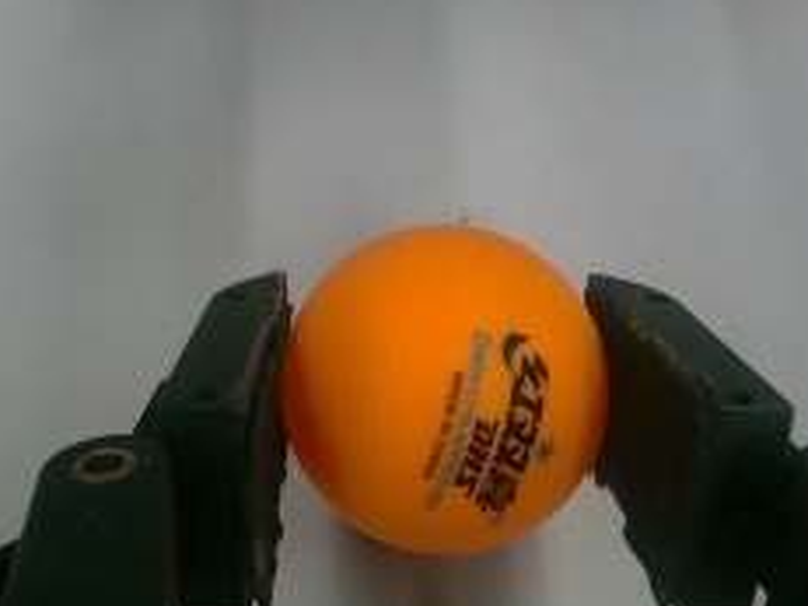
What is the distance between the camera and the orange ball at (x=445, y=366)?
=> 67 mm
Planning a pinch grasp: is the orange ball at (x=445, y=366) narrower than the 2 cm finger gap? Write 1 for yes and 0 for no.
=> 0
